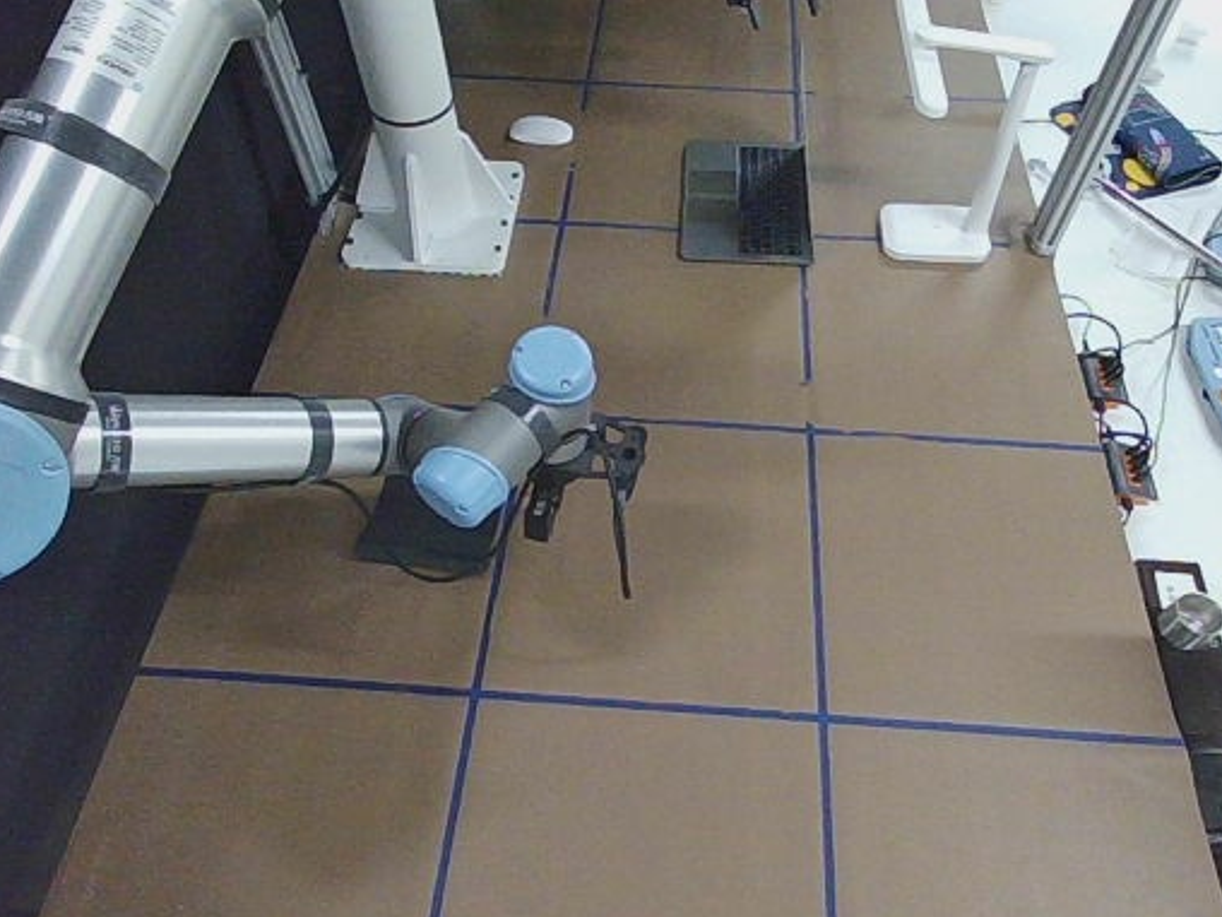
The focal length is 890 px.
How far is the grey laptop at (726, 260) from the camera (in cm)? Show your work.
Edge pixels: (681, 258), (770, 261)
Actual size ≈ 14.4 cm
Apparent size = √((770 − 681)² + (261 − 258)²) = 89 px
Depth = focal length × actual size / apparent size = 890 × 14.4 / 89 = 144.0 cm
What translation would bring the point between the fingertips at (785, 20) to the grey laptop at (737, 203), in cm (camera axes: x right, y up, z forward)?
-5.1, -21.7, 18.9
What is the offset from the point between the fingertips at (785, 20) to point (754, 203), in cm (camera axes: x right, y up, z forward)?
-2.2, -21.7, 19.1
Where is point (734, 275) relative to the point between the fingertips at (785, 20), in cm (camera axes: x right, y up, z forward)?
-6.4, -35.6, 10.0
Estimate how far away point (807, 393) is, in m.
1.274
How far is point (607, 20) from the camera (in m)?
1.836
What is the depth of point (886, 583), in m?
1.105
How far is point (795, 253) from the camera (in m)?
1.441
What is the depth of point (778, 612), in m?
1.079
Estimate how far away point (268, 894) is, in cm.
90.9
